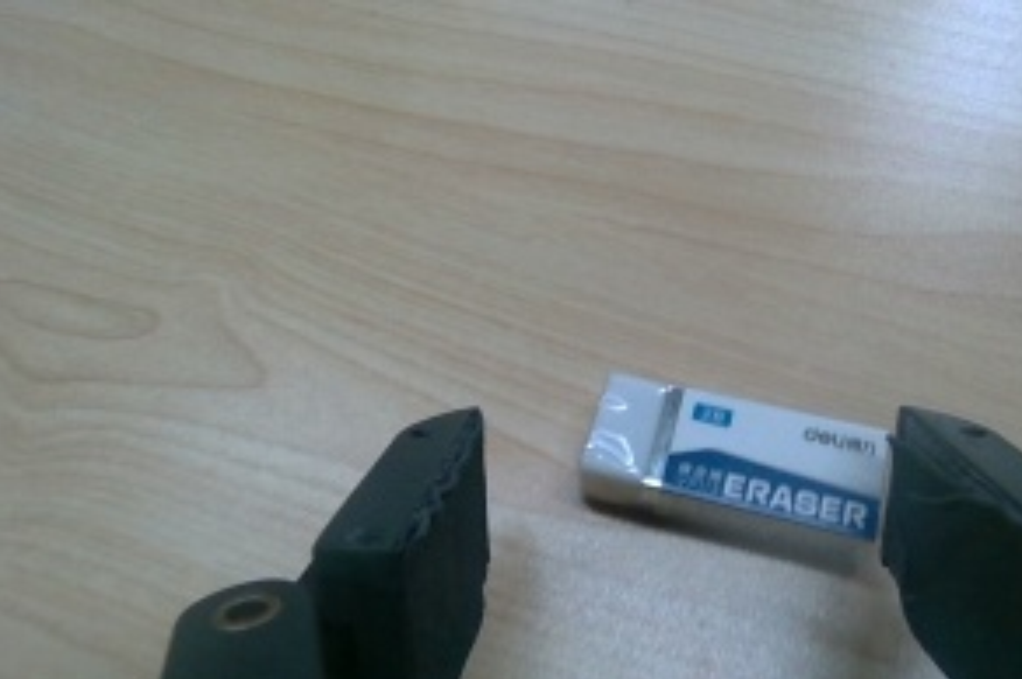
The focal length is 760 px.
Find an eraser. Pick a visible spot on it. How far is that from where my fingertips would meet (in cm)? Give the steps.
Where the fingertips would meet: pixel (682, 463), depth ≈ 11.2 cm
Eraser: pixel (698, 453), depth ≈ 10.9 cm
Forward = object depth − fingertip depth = 10.9 − 11.2 = -0.3 cm
Right of the fingertips ≈ 0.2 cm
Down from the fingertips ≈ -0.2 cm
Straight-line distance = √(forward² + right² + down²) = √((-0.3)² + 0.2² + (-0.2)²) = 0.4 cm
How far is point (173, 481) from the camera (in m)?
0.12
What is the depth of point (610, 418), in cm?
11.3
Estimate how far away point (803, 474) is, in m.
0.11
